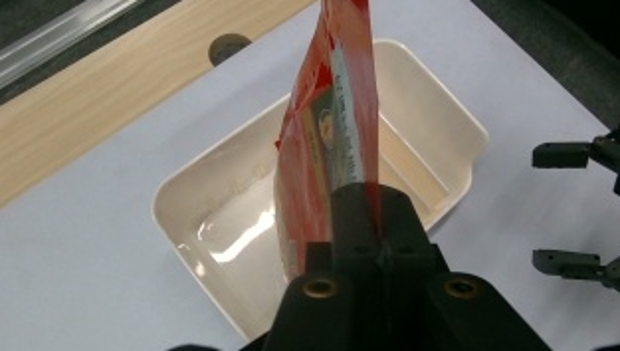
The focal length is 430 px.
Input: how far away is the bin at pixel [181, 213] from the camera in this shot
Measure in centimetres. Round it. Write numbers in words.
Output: Thirty-three centimetres
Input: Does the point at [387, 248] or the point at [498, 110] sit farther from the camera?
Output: The point at [498, 110]
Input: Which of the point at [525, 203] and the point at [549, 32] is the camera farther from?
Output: The point at [549, 32]
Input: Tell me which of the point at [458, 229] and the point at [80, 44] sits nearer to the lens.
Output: The point at [458, 229]
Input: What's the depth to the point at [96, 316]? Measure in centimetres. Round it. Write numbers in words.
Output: Thirty-four centimetres
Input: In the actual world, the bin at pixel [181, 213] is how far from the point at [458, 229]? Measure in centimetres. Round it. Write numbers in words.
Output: Twenty-five centimetres
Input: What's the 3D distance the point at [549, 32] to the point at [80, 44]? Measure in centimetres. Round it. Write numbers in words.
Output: One hundred thirty-six centimetres
